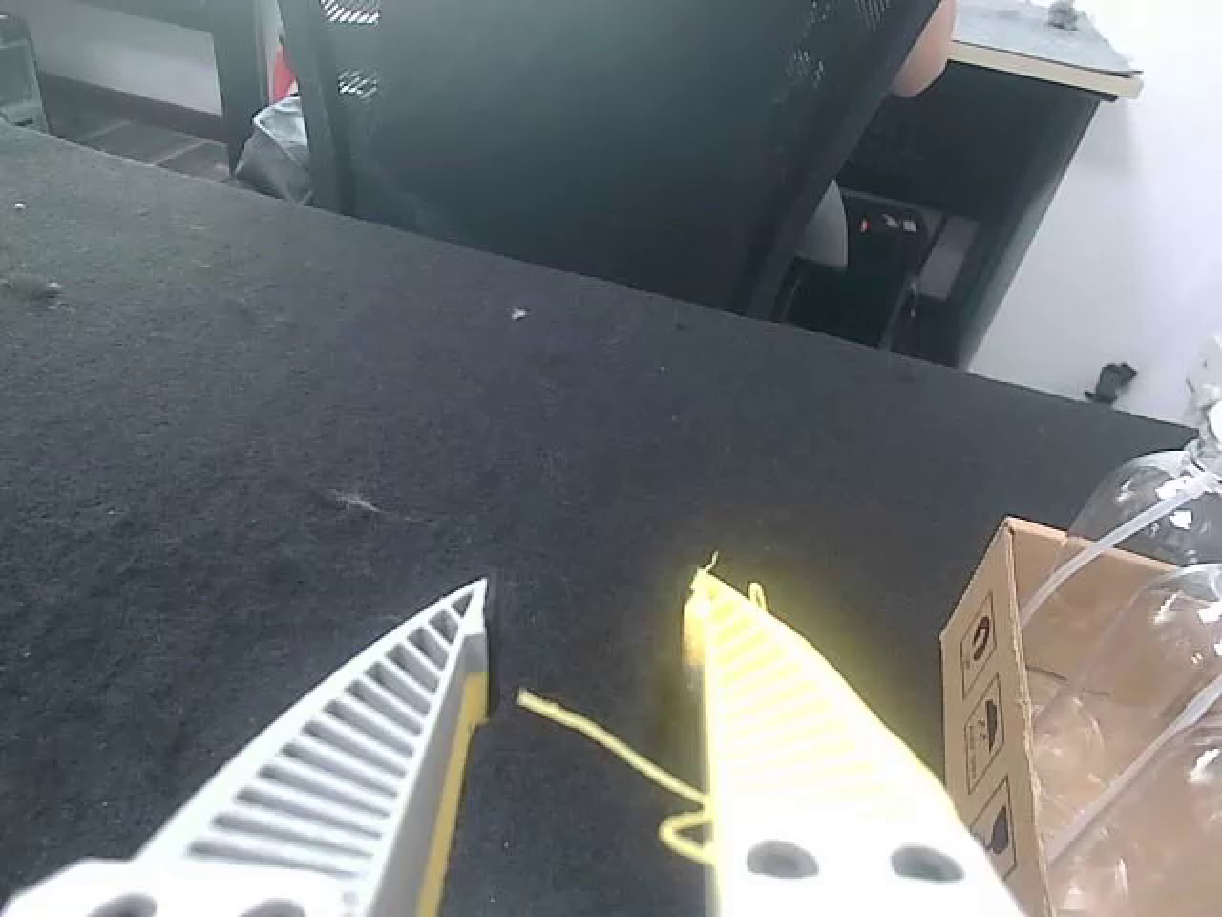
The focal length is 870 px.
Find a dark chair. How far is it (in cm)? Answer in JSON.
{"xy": [573, 115], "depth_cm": 64.4}
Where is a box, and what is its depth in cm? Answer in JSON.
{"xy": [993, 667], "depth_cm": 23.6}
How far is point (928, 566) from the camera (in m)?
0.317
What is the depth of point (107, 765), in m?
0.214
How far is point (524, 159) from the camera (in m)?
0.680
